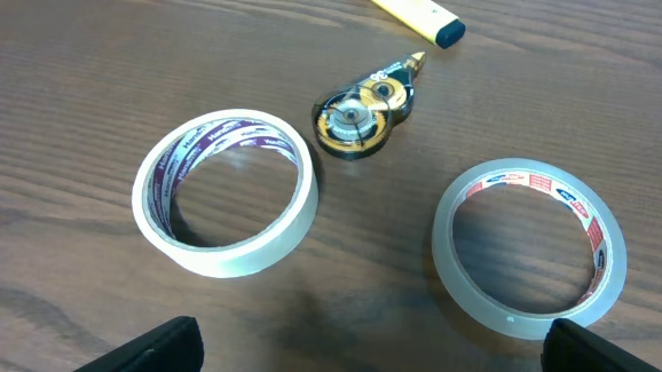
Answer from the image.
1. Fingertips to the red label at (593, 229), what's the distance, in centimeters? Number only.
15.3
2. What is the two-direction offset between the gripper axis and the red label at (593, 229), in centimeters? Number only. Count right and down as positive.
11.7, 2.2
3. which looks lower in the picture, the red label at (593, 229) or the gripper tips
the gripper tips
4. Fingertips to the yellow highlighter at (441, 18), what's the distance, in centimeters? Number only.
24.2
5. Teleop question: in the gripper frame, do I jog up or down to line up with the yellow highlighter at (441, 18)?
up
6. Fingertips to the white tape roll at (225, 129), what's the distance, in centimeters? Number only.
16.3
